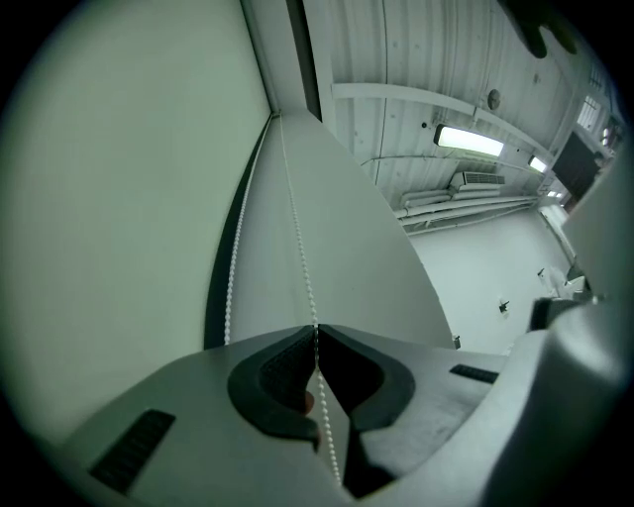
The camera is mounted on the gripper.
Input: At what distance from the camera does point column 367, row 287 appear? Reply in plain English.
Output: Point column 367, row 287 lies at roughly 15.4 centimeters from the camera.
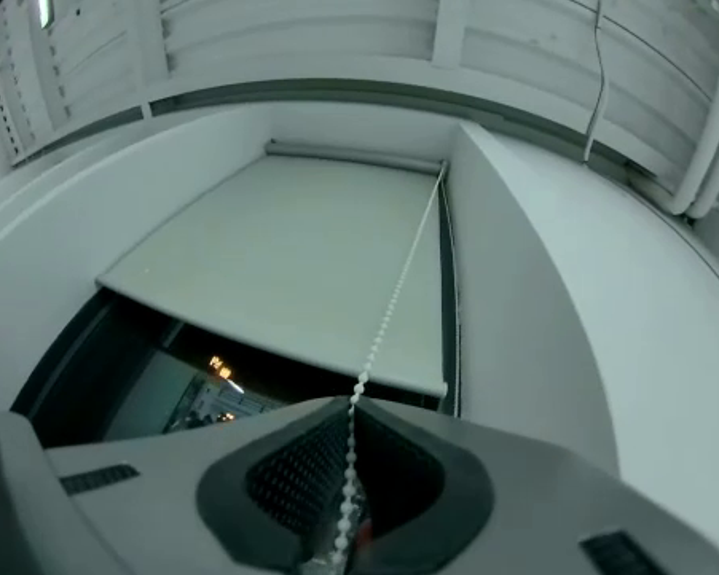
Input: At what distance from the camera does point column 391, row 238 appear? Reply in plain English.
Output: Point column 391, row 238 lies at roughly 54.8 centimeters from the camera.
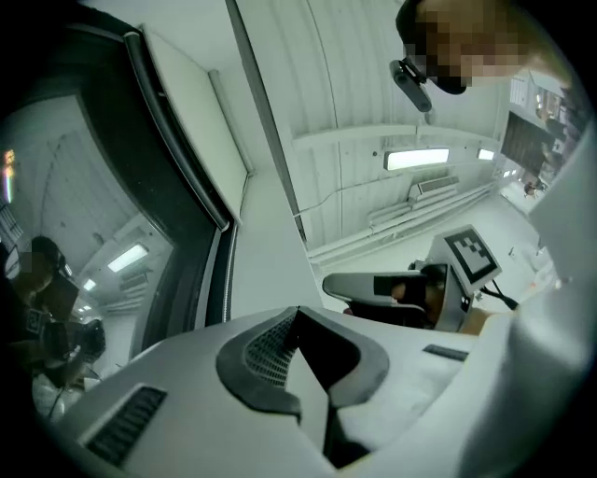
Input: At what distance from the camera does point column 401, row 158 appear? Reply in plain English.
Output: Point column 401, row 158 lies at roughly 116.2 centimeters from the camera.
